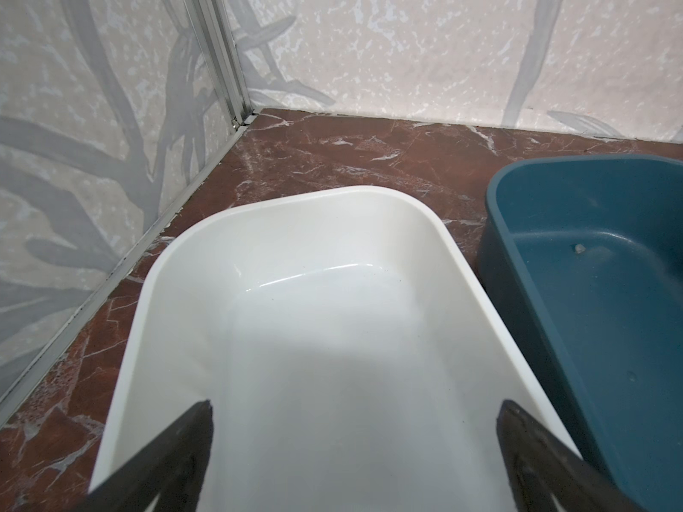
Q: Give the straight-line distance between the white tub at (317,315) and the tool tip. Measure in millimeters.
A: 110 millimetres away.
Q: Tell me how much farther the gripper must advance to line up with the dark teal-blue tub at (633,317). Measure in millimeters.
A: Looks like 92 millimetres.
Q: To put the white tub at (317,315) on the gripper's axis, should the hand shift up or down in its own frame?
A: In the gripper frame, pointing straight at the white tub at (317,315) requires the gripper to move down.
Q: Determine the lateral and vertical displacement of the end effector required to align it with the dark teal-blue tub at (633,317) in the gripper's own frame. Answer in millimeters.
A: Move 191 millimetres to the right and 34 millimetres down.
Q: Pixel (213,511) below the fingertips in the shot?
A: Yes.
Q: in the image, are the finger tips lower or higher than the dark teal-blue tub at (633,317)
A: The finger tips are lower in the image.
